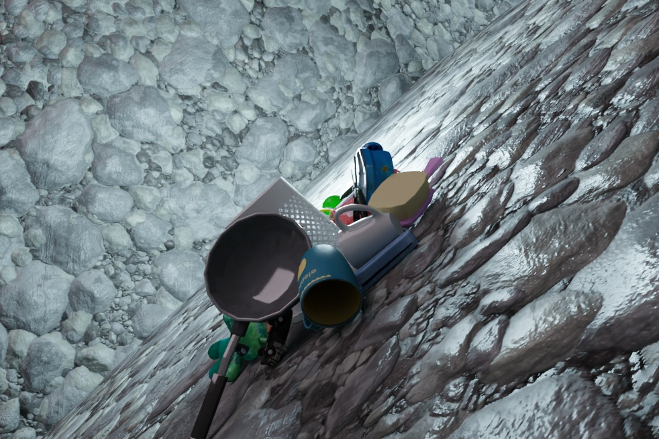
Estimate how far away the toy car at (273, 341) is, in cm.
95.5
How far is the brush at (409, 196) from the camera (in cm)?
108.6
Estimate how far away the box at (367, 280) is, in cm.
92.8
